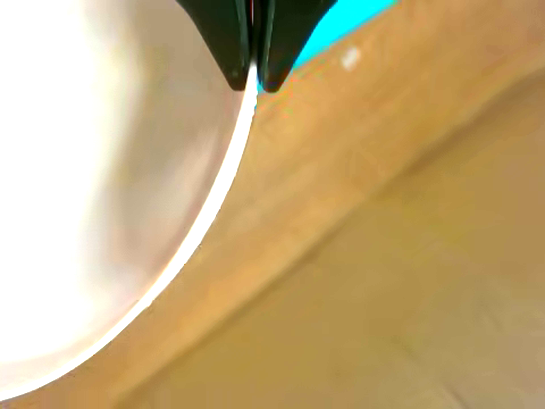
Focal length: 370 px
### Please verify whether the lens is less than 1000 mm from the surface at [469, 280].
Yes

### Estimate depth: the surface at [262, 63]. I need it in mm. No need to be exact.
80

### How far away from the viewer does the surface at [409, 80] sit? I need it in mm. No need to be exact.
544

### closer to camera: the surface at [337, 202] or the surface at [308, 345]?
surface at [308, 345]

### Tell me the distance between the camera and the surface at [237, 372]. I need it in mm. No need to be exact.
509

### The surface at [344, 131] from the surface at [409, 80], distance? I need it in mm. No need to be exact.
128

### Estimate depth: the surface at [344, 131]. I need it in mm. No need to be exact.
520

